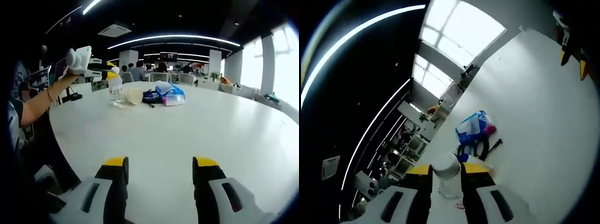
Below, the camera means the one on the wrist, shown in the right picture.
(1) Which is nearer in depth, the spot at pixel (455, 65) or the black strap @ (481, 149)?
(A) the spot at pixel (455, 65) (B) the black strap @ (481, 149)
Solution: B
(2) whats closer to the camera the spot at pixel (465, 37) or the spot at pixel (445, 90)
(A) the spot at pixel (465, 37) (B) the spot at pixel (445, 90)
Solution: A
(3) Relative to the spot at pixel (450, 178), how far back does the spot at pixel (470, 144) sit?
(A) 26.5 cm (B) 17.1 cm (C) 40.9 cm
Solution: A
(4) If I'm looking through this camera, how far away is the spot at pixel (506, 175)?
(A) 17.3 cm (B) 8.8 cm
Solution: A
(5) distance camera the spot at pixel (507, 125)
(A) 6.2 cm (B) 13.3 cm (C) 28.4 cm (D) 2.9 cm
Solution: C
